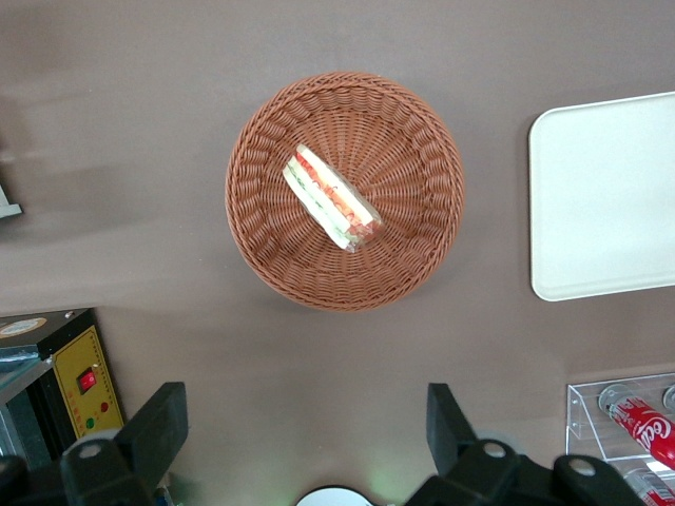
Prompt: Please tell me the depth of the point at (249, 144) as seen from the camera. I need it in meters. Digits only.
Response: 0.488

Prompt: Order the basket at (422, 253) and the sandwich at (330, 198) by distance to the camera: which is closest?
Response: sandwich

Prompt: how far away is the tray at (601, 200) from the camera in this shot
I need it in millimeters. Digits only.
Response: 559

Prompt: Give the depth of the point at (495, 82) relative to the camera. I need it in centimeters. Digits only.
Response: 52.1

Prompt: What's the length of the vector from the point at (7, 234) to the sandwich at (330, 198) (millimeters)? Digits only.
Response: 464

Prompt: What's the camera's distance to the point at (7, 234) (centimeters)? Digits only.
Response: 56.5

